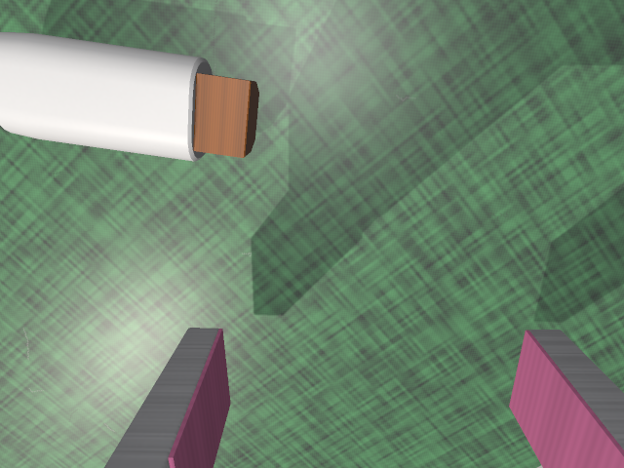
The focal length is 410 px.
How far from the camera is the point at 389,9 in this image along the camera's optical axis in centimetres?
8.8

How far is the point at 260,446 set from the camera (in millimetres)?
130

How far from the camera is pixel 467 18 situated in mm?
88

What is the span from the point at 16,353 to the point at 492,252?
13.7 cm

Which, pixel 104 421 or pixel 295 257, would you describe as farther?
pixel 104 421

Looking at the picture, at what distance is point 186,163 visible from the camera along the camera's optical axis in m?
0.100

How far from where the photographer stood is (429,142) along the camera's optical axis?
0.096m

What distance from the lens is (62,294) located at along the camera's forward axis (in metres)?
0.114

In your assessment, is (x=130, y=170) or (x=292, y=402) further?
(x=292, y=402)

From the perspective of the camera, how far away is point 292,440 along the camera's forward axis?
128mm

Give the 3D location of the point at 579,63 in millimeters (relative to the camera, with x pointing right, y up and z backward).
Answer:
(58, 37, -90)

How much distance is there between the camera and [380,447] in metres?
0.128

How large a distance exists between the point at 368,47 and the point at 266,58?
0.073 feet

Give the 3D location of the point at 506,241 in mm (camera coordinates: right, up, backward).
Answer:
(49, -2, -104)

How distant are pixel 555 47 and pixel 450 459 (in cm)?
11.7

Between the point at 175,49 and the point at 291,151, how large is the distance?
0.111ft
